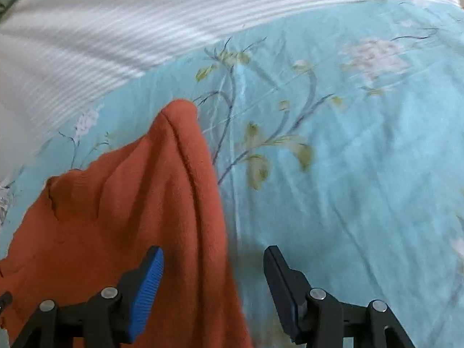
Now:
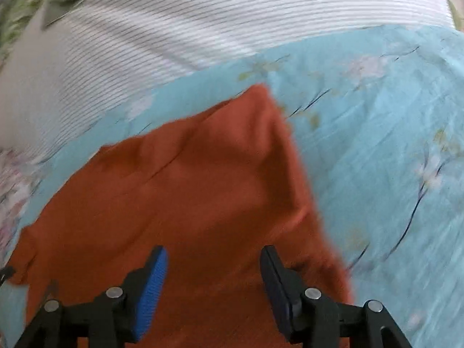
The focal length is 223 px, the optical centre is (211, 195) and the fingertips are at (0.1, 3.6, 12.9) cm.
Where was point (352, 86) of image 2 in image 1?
[364, 88]
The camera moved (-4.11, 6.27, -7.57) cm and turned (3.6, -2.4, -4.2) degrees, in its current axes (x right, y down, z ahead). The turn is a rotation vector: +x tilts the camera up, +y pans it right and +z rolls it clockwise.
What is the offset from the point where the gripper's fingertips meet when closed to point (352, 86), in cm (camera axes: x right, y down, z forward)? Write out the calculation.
In image 1: (364, 88)
Lens distortion: too large to triangulate
Depth by eye ≈ 19.6 cm
Right of the camera ≈ 16.3 cm
Down from the camera ≈ -12.6 cm
Offset = (right, down, depth) − fingertips = (16.3, -12.6, 19.6) − (0.1, 3.6, 12.9) = (16.2, -16.2, 6.7) cm
Is that point where the fingertips would close? no
